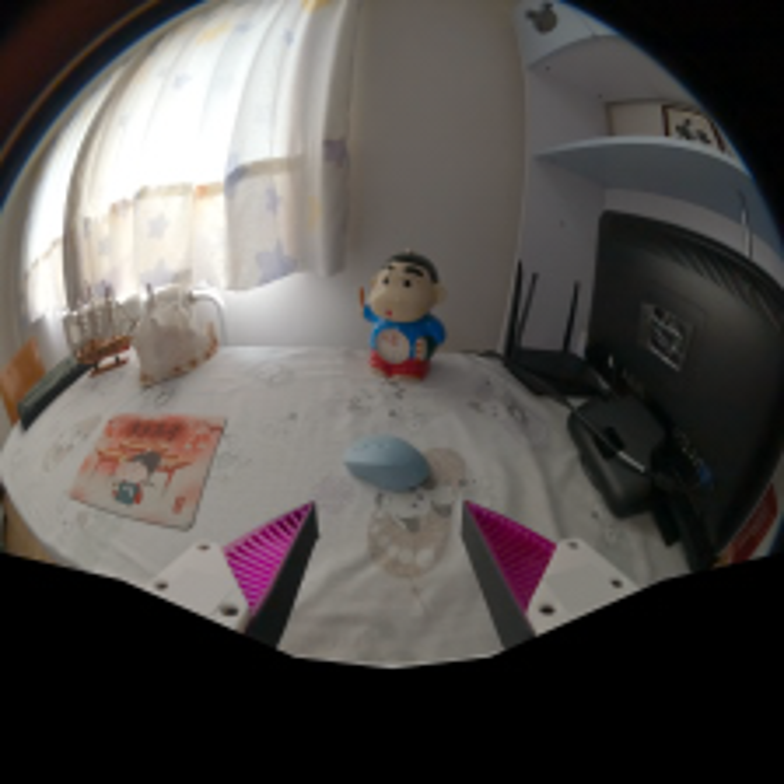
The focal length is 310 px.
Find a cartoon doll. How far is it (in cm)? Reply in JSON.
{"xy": [404, 337], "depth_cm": 50.5}
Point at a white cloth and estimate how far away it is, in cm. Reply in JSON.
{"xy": [390, 582], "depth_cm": 24.4}
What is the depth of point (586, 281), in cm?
71.7
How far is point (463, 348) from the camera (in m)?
0.874
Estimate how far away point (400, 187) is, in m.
0.651
